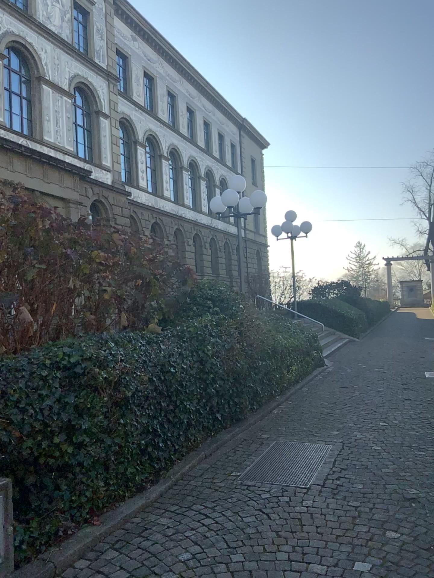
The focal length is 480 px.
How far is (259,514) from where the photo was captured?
12.0 ft

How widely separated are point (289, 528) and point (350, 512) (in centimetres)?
54

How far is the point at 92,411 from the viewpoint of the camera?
12.2 feet

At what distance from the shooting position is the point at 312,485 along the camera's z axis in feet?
13.7

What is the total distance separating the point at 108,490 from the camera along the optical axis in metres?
3.72

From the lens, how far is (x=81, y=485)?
11.6 ft

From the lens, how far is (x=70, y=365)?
3764 millimetres

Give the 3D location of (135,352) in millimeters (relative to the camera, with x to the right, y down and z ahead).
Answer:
(-739, 640, 4438)

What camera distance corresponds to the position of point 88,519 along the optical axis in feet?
11.5

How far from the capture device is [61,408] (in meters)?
3.49

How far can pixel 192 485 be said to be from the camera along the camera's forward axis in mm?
4246

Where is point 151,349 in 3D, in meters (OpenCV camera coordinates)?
(-0.64, 0.67, 4.78)

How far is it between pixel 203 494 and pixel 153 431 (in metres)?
0.82

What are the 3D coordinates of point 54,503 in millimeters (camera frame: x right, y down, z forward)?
(-1127, 1540, 3361)
